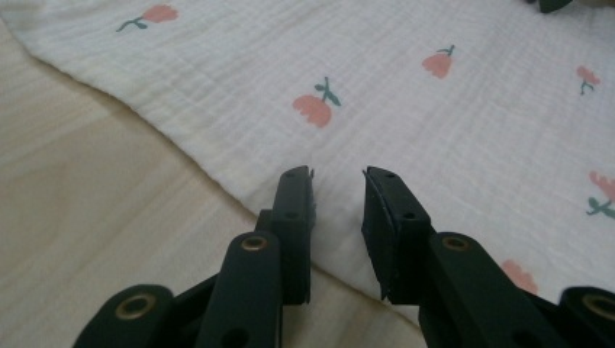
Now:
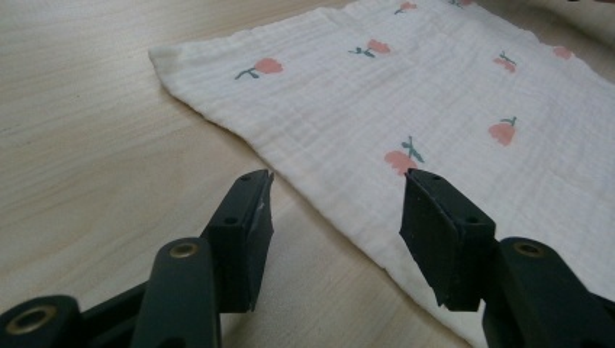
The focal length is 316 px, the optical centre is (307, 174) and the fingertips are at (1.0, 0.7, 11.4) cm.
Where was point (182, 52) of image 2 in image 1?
[46, 4]
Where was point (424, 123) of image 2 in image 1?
[346, 62]
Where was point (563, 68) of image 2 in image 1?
out of view
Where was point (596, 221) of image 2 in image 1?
[540, 150]
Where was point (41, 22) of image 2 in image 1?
out of view
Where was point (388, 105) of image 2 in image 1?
[303, 45]
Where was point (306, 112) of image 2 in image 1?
[200, 61]
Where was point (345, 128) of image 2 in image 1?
[249, 75]
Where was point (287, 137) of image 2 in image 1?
[175, 91]
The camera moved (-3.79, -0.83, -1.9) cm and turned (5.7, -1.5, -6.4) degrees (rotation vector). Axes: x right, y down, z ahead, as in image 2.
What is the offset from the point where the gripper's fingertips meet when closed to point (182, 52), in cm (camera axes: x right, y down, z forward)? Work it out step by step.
Match in image 1: (46, 4)
Lens distortion: small
With the camera's turn undone = (46, 4) rotated by (-5.7, 1.5, 6.4) degrees = (89, 20)
Shift in x = 89 - 182 = -93 px
Pixels from centre = 89 - 307 = -218 px
Depth = (focal length × move right - pixels from centre × move ahead) / shift = (316 × (-3.79) - (-218) × (-1.9)) / (-93) = (-1197.64 - 414.2) / (-93) = -1611.84 / (-93) = 17.3 cm
Right of the camera = (x - centre x) × depth / focal length = (182 - 307) × 17.3 / 316 = -6.8 cm
Down from the camera = (y - centre y) × depth / focal length = (52 - 174) × 17.3 / 316 = -6.7 cm
From the fingertips = (right, down, depth) - fingertips = (-6.8, -6.7, 17.3) - (1.0, 0.7, 11.4) = (-7.8, -7.4, 5.9) cm
Between the fingers? no
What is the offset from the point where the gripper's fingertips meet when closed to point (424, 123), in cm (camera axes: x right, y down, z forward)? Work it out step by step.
Match in image 1: (346, 62)
Lens distortion: small
With the camera's turn undone = (346, 62) rotated by (-5.7, 1.5, 6.4) degrees = (363, 101)
Shift in x = 363 - 424 = -61 px
Pixels from centre = 363 - 307 = 56 px
Depth = (focal length × move right - pixels from centre × move ahead) / shift = (316 × (-3.79) - 56 × (-1.9)) / (-61) = (-1197.64 - (-106.4)) / (-61) = -1091.24 / (-61) = 17.9 cm
Right of the camera = (x - centre x) × depth / focal length = (424 - 307) × 17.9 / 316 = 6.6 cm
Down from the camera = (y - centre y) × depth / focal length = (123 - 174) × 17.9 / 316 = -2.9 cm
From the fingertips = (right, down, depth) - fingertips = (6.6, -2.9, 17.9) - (1.0, 0.7, 11.4) = (5.6, -3.6, 6.5) cm
Between the fingers? no
